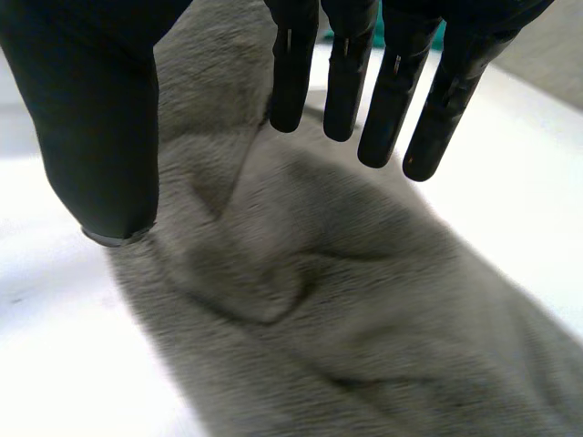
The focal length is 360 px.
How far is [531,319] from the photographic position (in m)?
0.250

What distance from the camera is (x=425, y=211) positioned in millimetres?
308

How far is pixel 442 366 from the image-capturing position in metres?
0.213

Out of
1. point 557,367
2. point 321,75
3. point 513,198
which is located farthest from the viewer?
point 321,75

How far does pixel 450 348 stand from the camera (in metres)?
0.221

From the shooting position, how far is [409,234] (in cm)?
28.9

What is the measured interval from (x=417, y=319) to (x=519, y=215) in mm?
173

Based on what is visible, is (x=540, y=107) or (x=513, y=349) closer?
(x=513, y=349)

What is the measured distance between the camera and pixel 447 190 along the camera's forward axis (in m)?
0.336

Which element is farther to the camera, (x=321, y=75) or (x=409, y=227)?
(x=321, y=75)

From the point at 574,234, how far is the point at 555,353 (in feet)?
0.475

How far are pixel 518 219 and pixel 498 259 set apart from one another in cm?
6.8

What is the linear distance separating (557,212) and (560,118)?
0.955 feet

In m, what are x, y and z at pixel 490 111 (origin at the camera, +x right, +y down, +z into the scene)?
(0.283, -0.146, 0.498)

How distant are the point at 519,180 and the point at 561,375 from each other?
0.217 m

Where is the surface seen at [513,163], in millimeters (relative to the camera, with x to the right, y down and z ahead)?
(252, -58, 399)

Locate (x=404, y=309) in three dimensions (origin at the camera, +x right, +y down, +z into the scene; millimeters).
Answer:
(78, 63, 242)

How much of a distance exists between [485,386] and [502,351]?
0.030 m

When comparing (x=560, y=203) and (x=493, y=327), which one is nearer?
(x=493, y=327)

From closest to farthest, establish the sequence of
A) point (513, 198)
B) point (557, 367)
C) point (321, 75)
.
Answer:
point (557, 367) < point (513, 198) < point (321, 75)

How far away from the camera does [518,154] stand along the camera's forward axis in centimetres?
41.9

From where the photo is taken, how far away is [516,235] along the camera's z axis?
1.010 feet

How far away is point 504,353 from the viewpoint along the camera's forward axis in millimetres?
225
